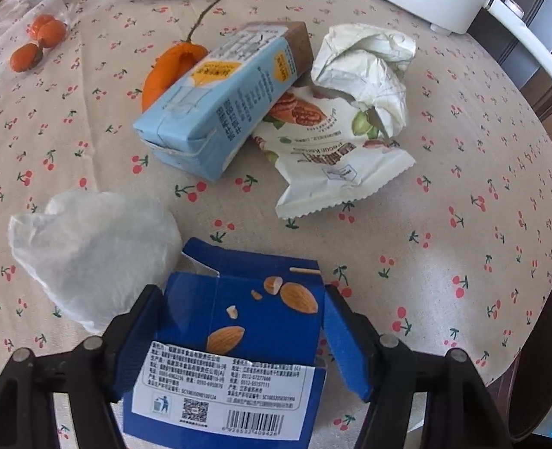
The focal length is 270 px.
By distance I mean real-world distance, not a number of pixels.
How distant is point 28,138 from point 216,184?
0.178 m

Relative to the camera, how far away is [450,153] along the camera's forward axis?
0.158 metres

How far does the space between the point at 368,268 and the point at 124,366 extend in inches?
4.96

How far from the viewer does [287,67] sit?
137mm

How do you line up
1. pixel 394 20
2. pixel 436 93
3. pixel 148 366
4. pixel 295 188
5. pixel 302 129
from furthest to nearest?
pixel 394 20 → pixel 436 93 → pixel 302 129 → pixel 295 188 → pixel 148 366

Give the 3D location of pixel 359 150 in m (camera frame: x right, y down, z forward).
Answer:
(0.047, -0.041, 0.138)

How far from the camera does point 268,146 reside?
0.141m

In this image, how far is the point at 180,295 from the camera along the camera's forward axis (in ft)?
0.346

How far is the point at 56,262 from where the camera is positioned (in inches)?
2.70

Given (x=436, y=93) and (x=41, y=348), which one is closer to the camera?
(x=41, y=348)

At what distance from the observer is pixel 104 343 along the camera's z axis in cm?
6.5

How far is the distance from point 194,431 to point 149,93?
7.28 inches

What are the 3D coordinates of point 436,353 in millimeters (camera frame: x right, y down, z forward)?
(100, 77, 126)

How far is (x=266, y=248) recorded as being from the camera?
0.454 feet

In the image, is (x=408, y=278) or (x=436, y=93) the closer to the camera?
(x=408, y=278)

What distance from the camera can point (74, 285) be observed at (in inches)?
2.97

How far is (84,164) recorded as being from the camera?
0.459 feet

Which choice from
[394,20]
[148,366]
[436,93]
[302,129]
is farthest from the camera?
[394,20]

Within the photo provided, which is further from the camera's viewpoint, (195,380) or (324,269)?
(324,269)

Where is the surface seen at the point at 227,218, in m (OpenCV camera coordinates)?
(-0.026, -0.003, 0.141)

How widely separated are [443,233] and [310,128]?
10.5 centimetres

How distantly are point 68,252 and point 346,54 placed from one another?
0.557ft

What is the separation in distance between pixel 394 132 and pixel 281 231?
0.085 m
